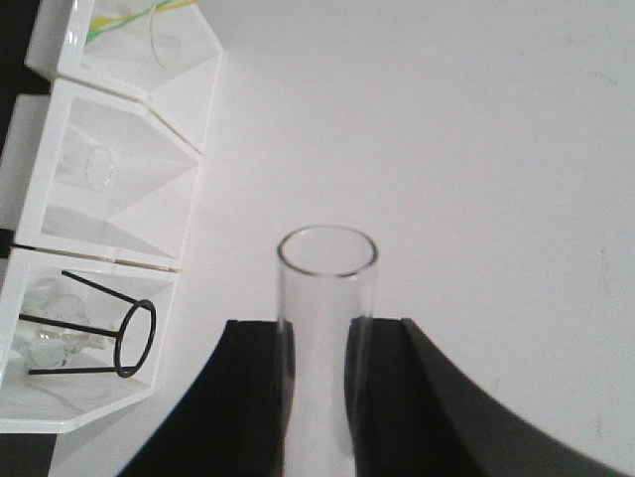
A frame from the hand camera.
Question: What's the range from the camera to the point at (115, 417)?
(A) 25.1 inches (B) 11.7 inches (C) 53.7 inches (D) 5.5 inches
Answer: A

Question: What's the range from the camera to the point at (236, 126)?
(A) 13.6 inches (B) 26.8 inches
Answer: B

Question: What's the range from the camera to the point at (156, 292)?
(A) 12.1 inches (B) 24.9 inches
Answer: B

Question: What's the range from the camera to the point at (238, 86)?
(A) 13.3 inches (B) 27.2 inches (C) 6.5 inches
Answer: B

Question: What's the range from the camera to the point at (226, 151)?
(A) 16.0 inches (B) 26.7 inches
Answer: B

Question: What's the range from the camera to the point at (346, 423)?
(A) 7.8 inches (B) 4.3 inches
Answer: B

